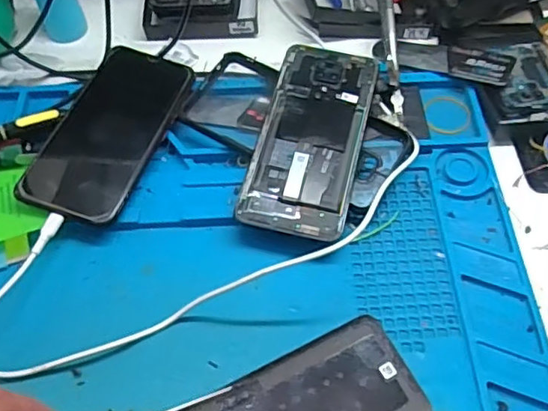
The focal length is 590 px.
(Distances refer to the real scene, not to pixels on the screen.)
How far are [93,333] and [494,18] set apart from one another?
41.8 cm

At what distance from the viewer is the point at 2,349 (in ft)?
1.23

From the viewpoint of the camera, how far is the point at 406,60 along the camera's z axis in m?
0.50

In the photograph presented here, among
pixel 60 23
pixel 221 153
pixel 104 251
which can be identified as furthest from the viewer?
pixel 60 23

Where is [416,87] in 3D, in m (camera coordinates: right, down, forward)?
(0.118, -0.097, 0.483)

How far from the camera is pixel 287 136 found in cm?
43.1

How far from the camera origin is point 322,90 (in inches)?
17.76

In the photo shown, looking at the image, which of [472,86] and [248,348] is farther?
[472,86]

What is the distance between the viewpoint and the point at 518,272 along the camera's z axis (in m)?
0.39

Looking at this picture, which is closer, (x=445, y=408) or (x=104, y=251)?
(x=445, y=408)

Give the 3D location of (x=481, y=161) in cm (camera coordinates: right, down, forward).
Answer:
(15.9, -3.4, 44.6)

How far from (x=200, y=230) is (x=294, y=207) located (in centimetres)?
6.9

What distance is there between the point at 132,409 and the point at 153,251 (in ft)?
0.35

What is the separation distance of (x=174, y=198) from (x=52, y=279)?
0.10m

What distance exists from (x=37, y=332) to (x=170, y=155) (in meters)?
0.16

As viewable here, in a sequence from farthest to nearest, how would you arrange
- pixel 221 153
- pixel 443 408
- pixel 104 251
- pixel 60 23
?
pixel 60 23
pixel 221 153
pixel 104 251
pixel 443 408

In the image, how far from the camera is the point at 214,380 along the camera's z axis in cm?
36.4

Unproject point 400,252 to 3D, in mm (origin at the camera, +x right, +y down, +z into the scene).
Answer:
(88, 33, 409)

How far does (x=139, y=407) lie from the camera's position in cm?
35.9

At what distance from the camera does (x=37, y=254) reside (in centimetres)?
39.5

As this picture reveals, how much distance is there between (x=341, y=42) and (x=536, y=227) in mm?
233

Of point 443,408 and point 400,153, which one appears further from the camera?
point 400,153

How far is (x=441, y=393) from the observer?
0.35 m
